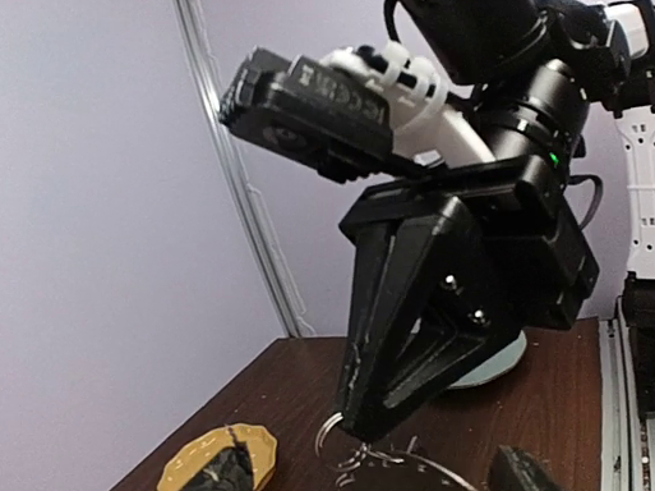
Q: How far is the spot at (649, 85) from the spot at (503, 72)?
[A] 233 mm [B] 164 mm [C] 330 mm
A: C
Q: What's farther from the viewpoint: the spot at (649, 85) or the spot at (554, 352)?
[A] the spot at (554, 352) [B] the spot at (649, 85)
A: A
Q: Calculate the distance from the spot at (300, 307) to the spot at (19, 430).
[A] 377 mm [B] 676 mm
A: B
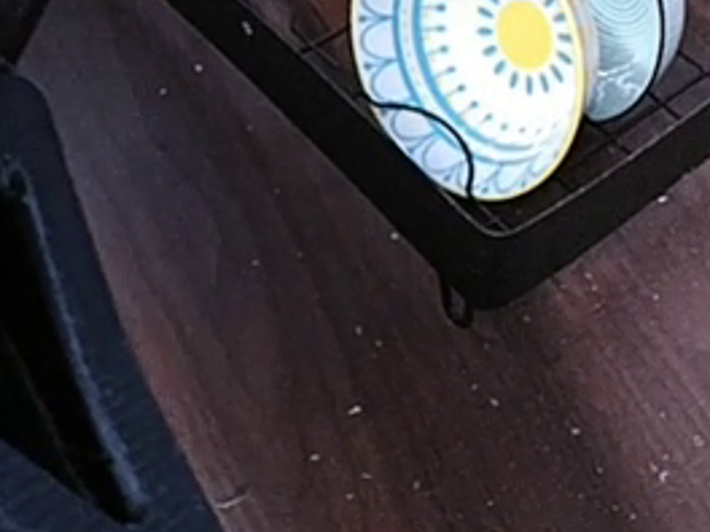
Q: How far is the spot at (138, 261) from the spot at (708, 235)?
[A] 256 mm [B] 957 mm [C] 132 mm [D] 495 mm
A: A
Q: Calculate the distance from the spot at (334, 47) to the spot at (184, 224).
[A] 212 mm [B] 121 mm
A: B
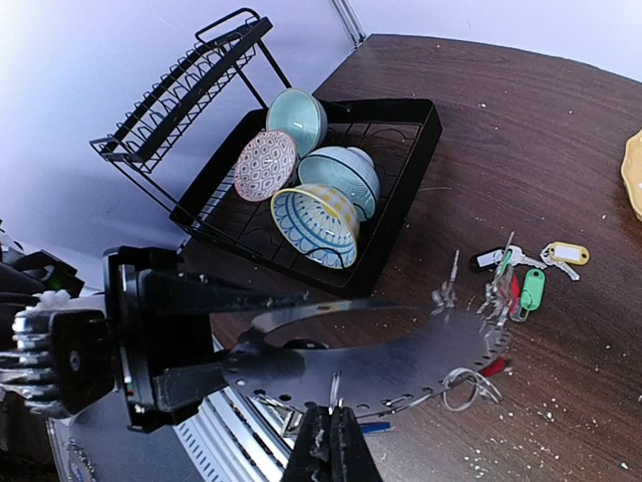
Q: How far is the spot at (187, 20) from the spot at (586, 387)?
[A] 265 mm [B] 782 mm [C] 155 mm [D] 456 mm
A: B
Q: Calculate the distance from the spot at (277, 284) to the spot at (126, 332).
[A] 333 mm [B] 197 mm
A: A
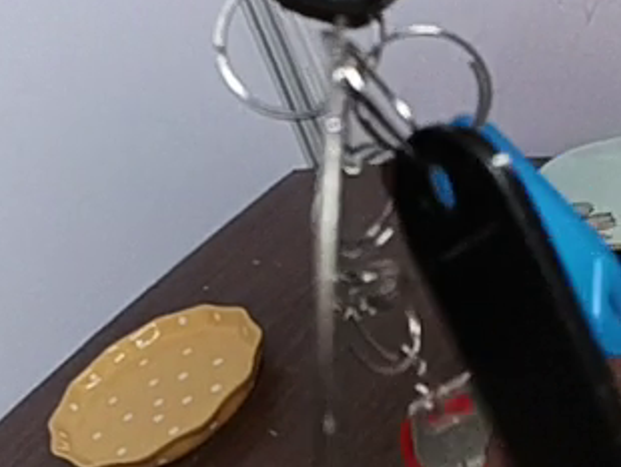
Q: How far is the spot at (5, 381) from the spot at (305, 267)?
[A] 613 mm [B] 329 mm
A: B
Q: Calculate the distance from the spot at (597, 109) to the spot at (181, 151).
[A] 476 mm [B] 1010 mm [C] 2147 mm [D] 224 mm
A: A
